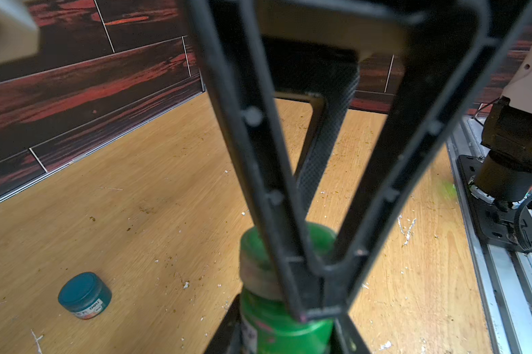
1. A speaker who always confuses left and right asks for 'the right one' of the small blue-lidded jar @ [84, 294] and the small green plastic paint jar @ [286, 345] in this picture. Which do they actually want, the small blue-lidded jar @ [84, 294] or the small green plastic paint jar @ [286, 345]?
the small blue-lidded jar
2. If the small green plastic paint jar @ [286, 345] slid into the small blue-lidded jar @ [84, 294], which way would the small blue-lidded jar @ [84, 294] get knocked from the camera's view, right or left?
left
3. If the small blue-lidded jar @ [84, 294] were perfectly sharp in this shot, would any blur on the small green plastic paint jar @ [286, 345] come from it being behind the focus or in front of the focus?
in front of the focus
4. If a flash went off at the camera, which object would its light reach last, the small green plastic paint jar @ [286, 345] or the small blue-lidded jar @ [84, 294]?
the small blue-lidded jar
